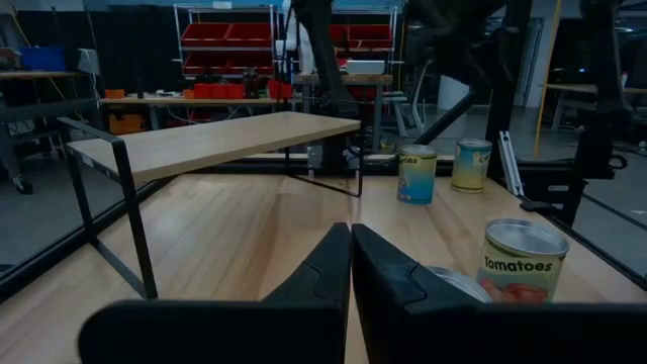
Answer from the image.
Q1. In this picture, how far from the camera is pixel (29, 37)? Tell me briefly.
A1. Estimated at 3.4 m.

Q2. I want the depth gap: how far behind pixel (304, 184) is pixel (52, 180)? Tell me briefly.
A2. Looks like 2.3 m.

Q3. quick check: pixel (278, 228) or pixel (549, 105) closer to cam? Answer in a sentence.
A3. That's pixel (278, 228).

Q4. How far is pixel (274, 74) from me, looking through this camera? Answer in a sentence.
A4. It's 3.4 m away.

